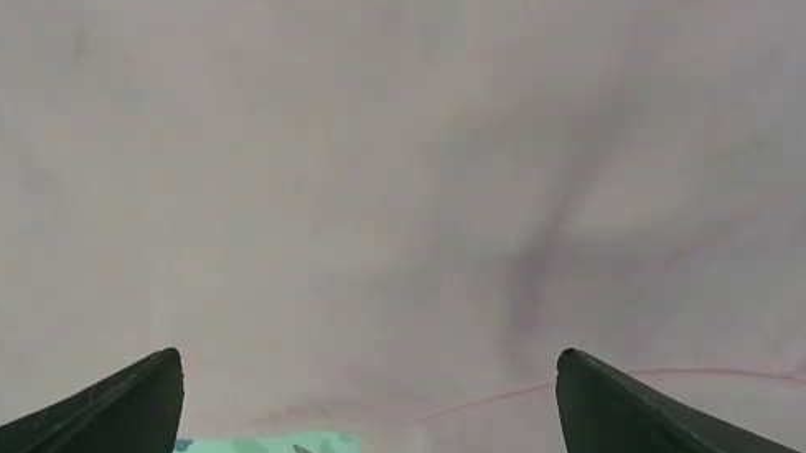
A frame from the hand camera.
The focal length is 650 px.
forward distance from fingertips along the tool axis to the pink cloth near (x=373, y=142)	0.101 m
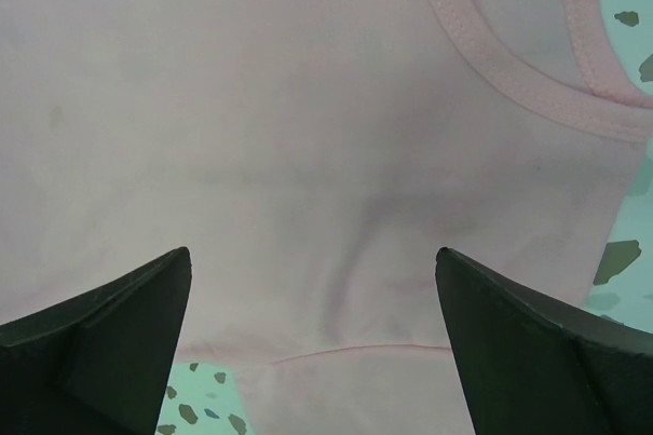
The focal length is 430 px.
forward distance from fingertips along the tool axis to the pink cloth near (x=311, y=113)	0.086 m
